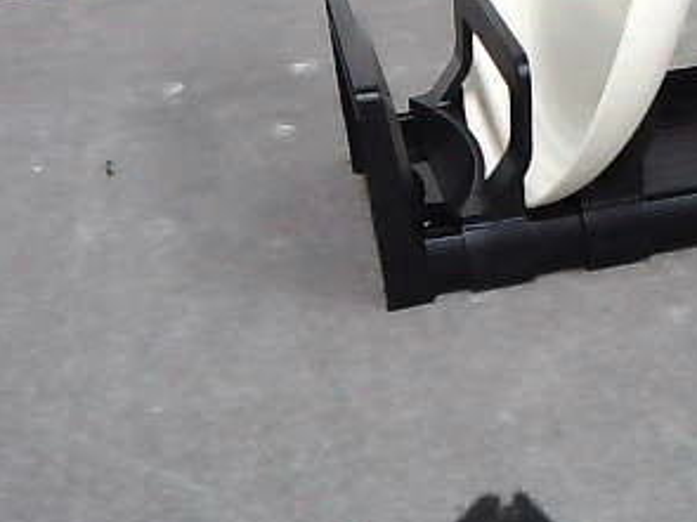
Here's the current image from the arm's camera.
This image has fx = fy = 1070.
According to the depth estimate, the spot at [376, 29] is 23.2 inches from the camera.
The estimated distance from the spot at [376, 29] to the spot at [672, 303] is 11.7 inches.
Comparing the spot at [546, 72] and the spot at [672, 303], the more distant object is the spot at [546, 72].
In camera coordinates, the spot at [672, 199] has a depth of 14.2 inches.
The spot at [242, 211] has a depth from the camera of 17.0 inches.
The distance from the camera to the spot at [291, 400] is 13.0 inches.
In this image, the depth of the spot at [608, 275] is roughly 14.2 inches.
